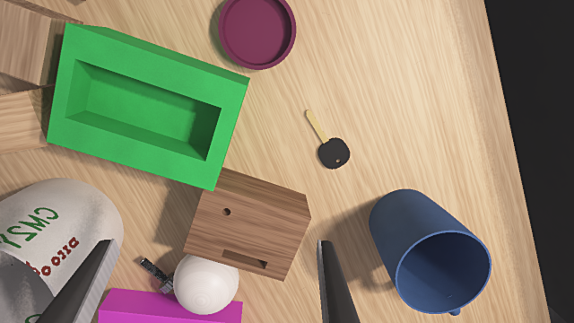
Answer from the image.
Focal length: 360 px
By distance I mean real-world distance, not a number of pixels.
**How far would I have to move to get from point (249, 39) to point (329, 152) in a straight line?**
11.4 centimetres

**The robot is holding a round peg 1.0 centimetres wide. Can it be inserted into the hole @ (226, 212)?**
no

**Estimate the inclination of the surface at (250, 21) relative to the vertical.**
90 deg

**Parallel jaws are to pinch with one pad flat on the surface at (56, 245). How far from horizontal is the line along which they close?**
0 deg

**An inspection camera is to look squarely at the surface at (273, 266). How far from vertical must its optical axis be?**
0 deg

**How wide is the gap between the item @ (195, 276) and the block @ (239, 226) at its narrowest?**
0.5 centimetres

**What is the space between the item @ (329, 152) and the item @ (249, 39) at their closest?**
4.6 centimetres

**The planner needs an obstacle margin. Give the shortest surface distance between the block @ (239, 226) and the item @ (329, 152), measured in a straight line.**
3.2 centimetres

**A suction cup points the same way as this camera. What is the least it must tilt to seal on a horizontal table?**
18 deg

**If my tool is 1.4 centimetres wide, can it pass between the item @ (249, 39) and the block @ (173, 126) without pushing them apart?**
no

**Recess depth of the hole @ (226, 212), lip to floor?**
0.7 centimetres

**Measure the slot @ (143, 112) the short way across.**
4.0 centimetres

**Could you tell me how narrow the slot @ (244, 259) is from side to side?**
0.7 centimetres

